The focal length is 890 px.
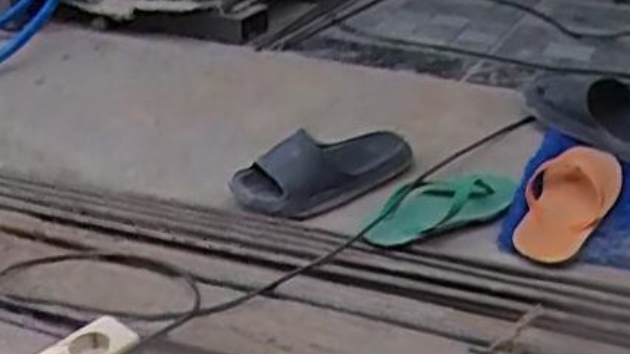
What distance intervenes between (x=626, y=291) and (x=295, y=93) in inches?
26.95

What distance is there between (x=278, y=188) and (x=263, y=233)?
0.088 m

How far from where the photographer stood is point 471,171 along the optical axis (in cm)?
126.2

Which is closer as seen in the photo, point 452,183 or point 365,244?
point 365,244

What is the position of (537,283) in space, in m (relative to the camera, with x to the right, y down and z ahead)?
(0.270, 0.130, 1.062)

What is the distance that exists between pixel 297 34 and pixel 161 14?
28.5 cm

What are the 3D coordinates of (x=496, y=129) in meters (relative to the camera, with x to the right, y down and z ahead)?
(0.288, -0.076, 1.397)

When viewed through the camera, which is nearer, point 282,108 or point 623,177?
point 623,177

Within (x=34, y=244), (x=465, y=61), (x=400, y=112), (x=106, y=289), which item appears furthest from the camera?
(x=465, y=61)

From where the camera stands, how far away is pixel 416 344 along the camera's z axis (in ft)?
3.103

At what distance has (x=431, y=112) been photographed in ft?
4.772

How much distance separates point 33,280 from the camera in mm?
1056

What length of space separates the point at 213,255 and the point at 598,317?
0.463m

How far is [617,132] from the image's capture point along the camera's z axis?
4.390ft

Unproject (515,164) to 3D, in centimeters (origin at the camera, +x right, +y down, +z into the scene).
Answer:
(29.3, -1.8, 128.4)

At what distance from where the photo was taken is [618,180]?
1236 mm

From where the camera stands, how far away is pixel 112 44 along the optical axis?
67.69 inches

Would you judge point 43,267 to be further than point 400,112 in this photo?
No

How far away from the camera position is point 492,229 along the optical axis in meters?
1.152

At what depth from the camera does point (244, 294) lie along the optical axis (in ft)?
3.379

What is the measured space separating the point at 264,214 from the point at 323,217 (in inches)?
3.36

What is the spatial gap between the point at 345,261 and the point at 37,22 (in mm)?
1112

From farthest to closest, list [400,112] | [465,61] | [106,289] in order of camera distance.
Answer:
[465,61]
[400,112]
[106,289]
